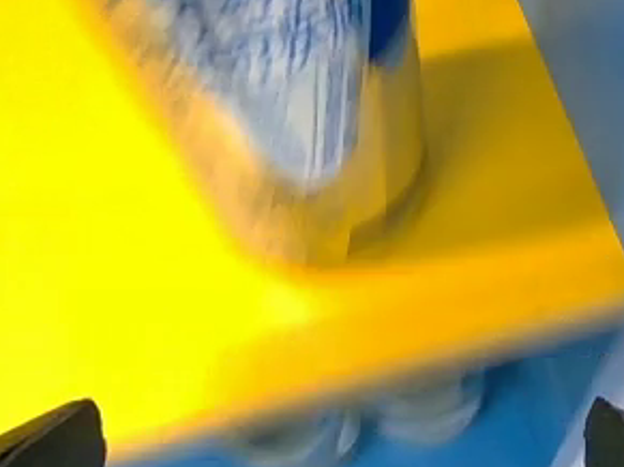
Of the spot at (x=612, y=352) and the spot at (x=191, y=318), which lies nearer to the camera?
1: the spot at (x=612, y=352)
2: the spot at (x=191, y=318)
2
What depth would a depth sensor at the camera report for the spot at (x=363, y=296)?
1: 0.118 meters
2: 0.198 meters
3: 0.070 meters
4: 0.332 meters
2
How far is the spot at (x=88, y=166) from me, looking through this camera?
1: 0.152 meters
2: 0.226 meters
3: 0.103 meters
2
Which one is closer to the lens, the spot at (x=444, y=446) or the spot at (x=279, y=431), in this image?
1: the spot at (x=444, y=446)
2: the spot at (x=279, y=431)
2
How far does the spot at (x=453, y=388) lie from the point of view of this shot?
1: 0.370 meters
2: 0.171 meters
1
